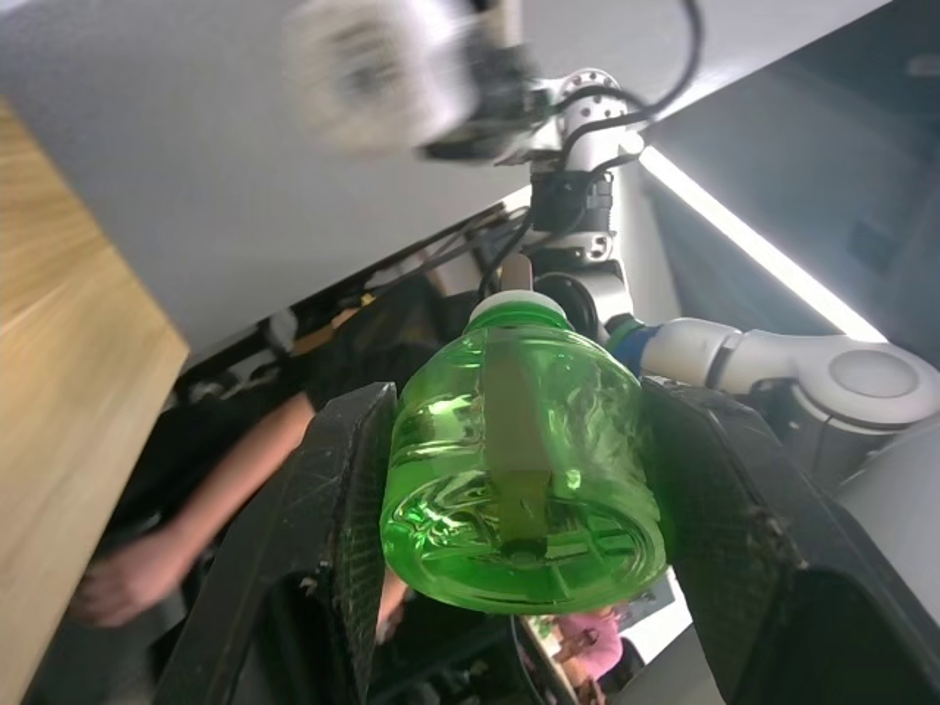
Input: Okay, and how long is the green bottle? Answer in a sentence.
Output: It comes to about 59mm.
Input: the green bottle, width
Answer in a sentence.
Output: I'd say 39mm.
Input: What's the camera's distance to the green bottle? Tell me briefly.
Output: 81mm, roughly.
